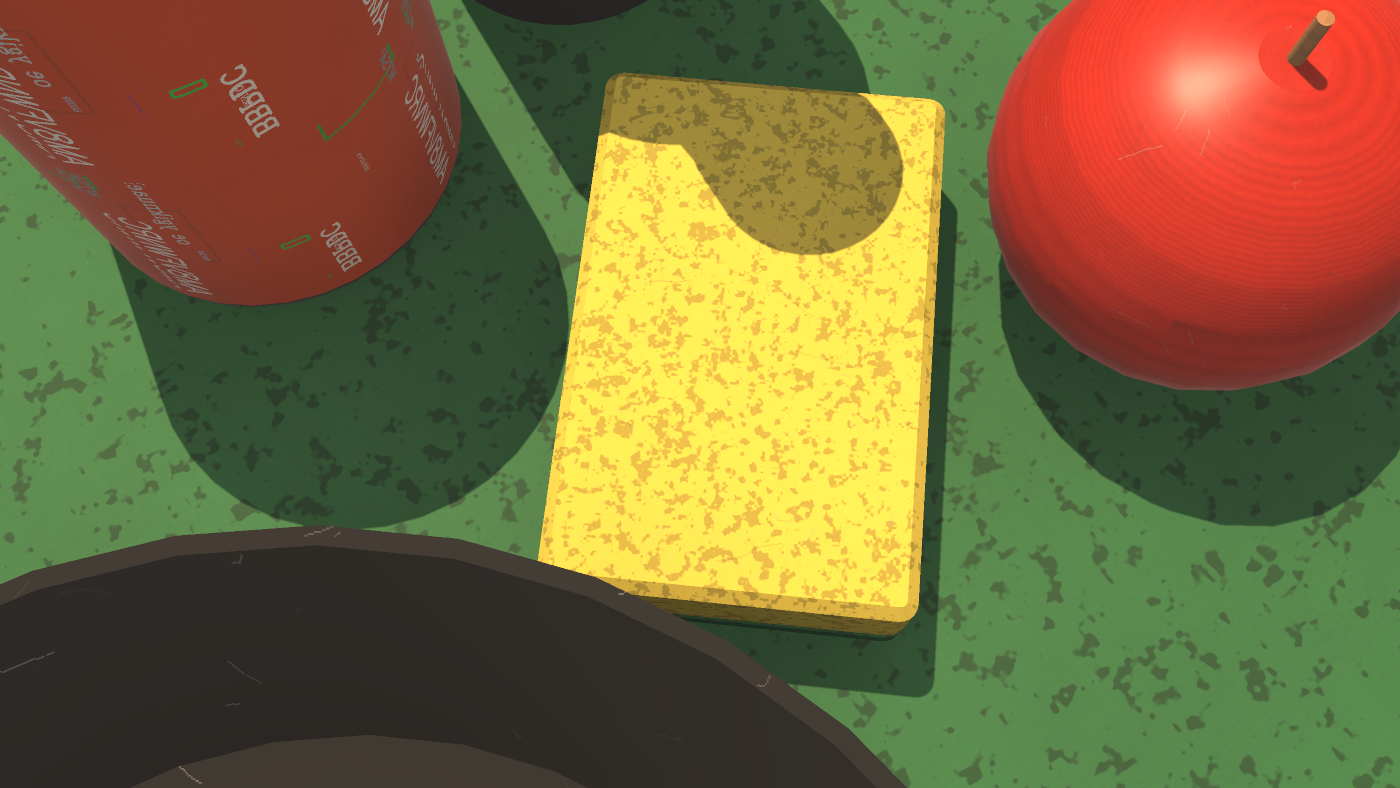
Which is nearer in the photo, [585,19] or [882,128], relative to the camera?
[882,128]

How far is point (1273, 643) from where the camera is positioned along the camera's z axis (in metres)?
0.237

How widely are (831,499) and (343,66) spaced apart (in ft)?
0.333

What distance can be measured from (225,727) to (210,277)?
0.078 m

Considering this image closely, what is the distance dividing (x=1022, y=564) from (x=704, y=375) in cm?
6.8

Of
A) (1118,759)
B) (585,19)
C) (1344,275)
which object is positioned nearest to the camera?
(1344,275)

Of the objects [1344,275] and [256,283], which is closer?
[1344,275]

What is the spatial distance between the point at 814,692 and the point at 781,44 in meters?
0.129

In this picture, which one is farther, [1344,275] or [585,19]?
[585,19]

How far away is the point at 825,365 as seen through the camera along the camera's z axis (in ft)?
0.746

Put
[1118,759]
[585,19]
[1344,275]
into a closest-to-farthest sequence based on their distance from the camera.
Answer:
[1344,275] < [1118,759] < [585,19]

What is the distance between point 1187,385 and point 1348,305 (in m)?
0.029

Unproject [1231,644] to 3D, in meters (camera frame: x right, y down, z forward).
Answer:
(0.093, 0.044, 0.237)

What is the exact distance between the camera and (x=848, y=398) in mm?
226

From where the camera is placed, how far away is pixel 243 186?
0.212 m

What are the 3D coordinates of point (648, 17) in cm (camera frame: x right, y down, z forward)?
(-1.1, -7.7, 27.8)

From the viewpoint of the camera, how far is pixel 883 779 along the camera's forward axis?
188mm

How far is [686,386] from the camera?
227 mm

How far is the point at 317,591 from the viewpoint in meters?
0.205

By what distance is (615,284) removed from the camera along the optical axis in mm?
232

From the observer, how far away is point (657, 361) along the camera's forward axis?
0.748 ft

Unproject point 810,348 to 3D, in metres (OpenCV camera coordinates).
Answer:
(0.019, -0.008, 0.228)

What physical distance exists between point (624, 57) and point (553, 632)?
0.126 m
